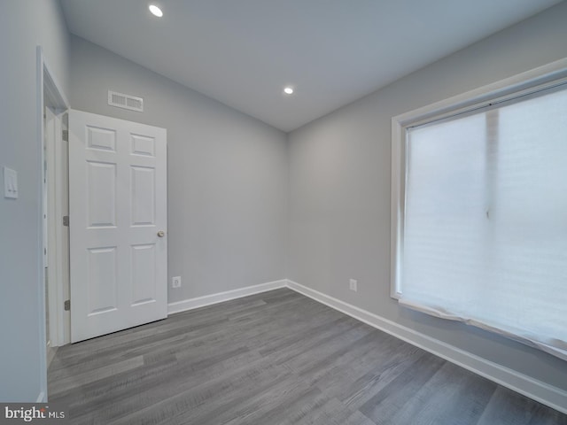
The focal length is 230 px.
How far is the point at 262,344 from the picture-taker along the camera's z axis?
204 centimetres

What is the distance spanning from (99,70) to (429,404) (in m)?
3.94

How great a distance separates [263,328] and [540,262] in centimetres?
224

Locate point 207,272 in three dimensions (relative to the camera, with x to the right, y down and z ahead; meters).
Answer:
(-0.97, 0.77, 2.89)

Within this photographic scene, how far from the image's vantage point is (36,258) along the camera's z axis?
1257 mm

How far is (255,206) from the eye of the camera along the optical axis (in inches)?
130

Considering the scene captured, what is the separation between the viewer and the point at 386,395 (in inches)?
58.7

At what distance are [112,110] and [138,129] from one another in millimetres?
339

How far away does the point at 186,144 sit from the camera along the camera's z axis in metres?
2.73

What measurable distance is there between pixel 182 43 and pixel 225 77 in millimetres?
490

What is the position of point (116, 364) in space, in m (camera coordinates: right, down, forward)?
(-1.31, 1.19, 1.76)

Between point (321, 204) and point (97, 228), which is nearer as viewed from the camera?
point (97, 228)

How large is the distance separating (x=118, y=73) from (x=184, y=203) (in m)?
1.50

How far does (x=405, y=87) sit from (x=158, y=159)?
8.52 feet

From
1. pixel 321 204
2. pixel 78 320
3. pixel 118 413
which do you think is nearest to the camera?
pixel 118 413

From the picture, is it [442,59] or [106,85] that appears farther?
[106,85]

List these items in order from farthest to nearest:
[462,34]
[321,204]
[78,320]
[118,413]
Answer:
[321,204] → [78,320] → [462,34] → [118,413]

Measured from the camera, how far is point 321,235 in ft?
9.96

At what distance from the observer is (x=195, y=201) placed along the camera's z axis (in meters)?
2.80

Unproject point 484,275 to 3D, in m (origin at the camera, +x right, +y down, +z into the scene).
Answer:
(1.49, 0.47, 1.67)

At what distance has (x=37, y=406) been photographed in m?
1.11

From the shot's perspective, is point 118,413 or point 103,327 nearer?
point 118,413

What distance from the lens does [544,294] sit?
144 cm
